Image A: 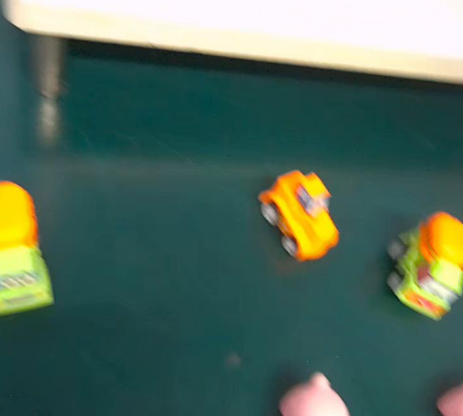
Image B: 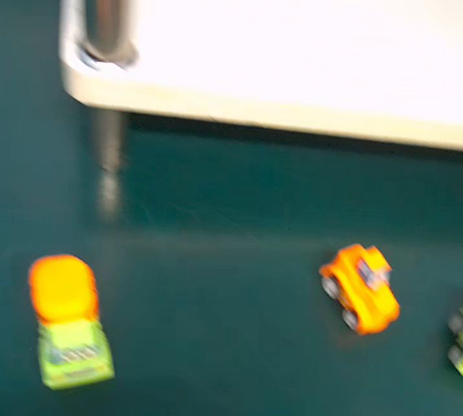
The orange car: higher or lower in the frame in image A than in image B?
higher
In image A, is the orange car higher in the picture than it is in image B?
yes
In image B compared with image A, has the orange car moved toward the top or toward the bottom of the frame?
toward the bottom
